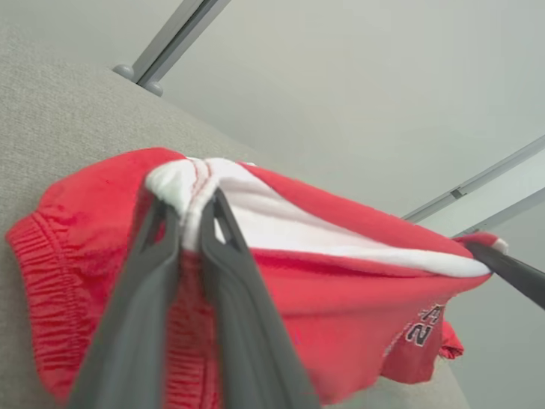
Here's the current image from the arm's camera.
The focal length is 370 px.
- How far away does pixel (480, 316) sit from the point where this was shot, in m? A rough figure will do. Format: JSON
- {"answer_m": 1.29}
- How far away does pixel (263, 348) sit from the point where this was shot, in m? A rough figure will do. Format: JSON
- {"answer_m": 0.06}
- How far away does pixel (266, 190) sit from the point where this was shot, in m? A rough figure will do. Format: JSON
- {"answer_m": 0.13}
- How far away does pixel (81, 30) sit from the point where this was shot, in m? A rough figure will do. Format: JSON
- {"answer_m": 0.55}
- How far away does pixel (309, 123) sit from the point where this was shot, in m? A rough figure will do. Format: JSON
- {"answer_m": 0.90}
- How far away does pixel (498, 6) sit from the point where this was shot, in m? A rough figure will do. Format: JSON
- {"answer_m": 0.79}
